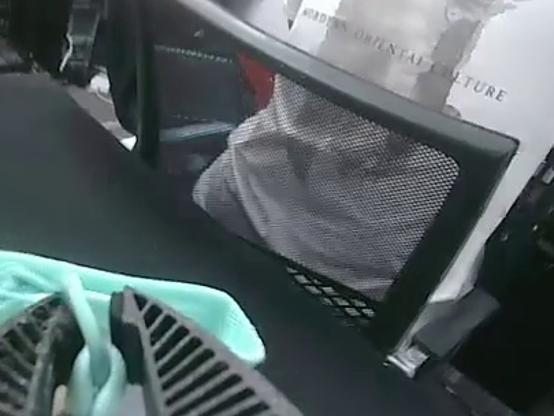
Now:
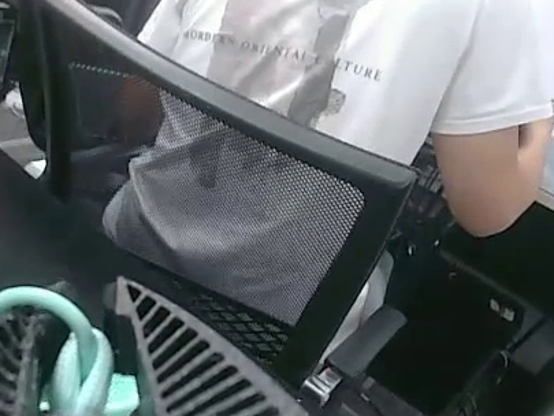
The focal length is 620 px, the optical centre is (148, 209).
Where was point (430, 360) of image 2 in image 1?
[523, 354]
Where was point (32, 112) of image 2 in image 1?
[121, 93]
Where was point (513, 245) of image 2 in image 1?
out of view
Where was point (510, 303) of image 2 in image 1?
out of view
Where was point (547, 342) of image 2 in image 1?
out of view
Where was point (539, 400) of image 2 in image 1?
out of view
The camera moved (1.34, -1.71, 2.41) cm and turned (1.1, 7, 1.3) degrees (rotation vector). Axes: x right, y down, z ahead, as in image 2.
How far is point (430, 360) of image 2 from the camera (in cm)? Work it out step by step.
In image 1: (523, 354)
Lens distortion: small
Corrected for the turn = (523, 354) rotated by (-1.1, -7, -1.3) degrees = (431, 350)
Parallax in y = 350 - 360 = -10 px
Pixels from centre = 350 - 209 = 141 px
Depth = (focal length × move down - pixels from centre × move ahead) / parallax = (620 × (-1.71) - 141 × 2.41) / (-10) = (-1060.2 - 339.81) / (-10) = -1400.01 / (-10) = 140.0 cm
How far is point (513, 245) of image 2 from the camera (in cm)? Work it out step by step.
In image 1: out of view, so can't triangulate
Depth ≈ 126.8 cm
